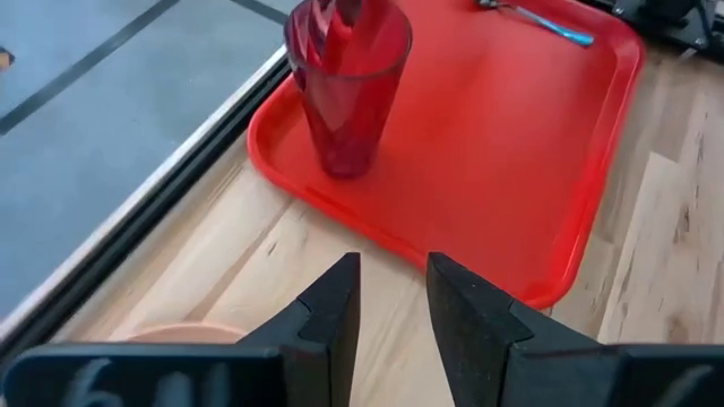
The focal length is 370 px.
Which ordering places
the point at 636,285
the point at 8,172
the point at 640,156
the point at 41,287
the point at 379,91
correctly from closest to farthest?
the point at 379,91 < the point at 41,287 < the point at 636,285 < the point at 640,156 < the point at 8,172

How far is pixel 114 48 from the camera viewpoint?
157.1cm

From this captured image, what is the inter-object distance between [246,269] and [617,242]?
37.2 centimetres

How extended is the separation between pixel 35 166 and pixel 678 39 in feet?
5.874

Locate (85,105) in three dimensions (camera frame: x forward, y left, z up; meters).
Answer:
(1.424, 1.097, 0.398)

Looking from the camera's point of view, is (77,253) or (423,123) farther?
(423,123)

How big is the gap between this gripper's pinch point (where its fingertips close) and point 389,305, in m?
0.233

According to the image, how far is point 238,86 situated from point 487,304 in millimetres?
1605

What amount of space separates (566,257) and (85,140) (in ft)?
5.307

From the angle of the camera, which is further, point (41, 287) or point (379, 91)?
point (41, 287)

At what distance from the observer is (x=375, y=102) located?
0.277m

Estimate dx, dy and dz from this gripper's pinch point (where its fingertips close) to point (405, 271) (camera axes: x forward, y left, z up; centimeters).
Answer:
(23.7, -2.9, -4.2)

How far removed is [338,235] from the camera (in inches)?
14.12

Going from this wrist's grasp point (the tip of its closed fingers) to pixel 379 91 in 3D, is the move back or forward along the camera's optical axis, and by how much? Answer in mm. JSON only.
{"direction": "forward", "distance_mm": 155}

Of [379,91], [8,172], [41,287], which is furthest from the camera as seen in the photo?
[8,172]

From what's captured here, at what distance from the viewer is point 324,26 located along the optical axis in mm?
285

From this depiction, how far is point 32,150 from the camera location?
1.324 metres

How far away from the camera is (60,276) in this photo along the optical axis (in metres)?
0.312

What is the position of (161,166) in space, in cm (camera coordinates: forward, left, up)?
(36.5, 20.4, 4.0)

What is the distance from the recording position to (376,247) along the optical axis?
35.5cm

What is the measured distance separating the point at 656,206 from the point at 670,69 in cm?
23.0

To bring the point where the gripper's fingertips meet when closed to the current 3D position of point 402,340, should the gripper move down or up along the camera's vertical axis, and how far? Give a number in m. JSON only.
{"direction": "down", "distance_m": 0.098}

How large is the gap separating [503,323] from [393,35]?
0.858 ft

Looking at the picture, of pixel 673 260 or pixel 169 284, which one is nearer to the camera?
pixel 169 284

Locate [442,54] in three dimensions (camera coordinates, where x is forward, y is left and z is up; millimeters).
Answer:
(476, -102, 198)

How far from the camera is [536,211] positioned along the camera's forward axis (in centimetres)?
38.3

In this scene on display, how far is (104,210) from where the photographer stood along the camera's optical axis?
122.7cm
